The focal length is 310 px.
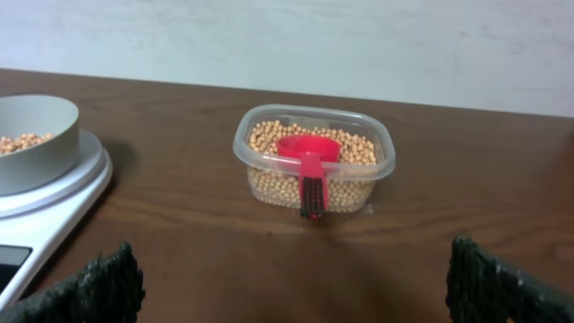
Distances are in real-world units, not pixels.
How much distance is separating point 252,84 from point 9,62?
0.449 metres

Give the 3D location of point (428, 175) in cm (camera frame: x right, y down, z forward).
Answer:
(18.4, 1.9, 40.2)

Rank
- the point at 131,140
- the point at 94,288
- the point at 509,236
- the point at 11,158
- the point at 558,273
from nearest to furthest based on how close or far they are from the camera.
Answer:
the point at 94,288 → the point at 11,158 → the point at 558,273 → the point at 509,236 → the point at 131,140

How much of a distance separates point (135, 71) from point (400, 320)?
0.574 metres

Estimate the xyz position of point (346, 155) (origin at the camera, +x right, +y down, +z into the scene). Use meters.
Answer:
(0.066, -0.006, 0.344)

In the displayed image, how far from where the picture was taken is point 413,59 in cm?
54.9

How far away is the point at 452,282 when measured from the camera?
3.74 inches

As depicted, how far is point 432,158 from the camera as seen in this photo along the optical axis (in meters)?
0.435

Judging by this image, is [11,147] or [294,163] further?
[11,147]

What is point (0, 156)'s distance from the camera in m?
0.234

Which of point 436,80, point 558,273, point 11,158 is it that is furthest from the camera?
point 436,80

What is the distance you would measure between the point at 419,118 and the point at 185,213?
16.64 inches

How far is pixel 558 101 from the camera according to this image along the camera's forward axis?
0.584 metres

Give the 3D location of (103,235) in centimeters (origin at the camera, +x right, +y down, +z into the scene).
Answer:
(-17.4, 7.0, 29.2)

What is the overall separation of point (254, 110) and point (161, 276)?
0.192 m

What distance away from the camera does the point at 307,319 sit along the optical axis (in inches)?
9.32

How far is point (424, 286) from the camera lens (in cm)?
26.7

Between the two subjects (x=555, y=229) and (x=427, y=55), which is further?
(x=427, y=55)

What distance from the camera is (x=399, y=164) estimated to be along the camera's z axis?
0.419 m

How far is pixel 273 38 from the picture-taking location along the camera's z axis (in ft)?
1.754

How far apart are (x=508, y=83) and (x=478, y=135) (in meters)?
0.155

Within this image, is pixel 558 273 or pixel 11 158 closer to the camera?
pixel 11 158
